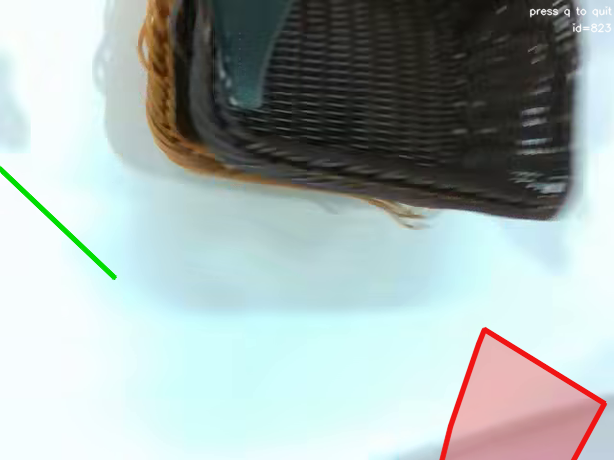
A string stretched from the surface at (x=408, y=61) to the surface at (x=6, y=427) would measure 39.6 cm.
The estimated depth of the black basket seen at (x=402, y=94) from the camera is 48.5 cm.
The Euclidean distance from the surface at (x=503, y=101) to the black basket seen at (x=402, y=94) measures 8.9 cm.
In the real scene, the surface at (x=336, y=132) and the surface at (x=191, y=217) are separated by 12.8 cm, point to point.
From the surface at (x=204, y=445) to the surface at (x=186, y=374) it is 6.0 cm.
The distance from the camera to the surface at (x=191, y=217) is 42.9 cm.
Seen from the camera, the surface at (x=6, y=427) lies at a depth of 36.7 cm.
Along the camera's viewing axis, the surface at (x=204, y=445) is 44.6 cm out.
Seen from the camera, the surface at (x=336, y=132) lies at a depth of 44.7 cm.
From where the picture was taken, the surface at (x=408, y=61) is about 48.7 cm away.
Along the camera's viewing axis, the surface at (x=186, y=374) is 43.2 cm out.
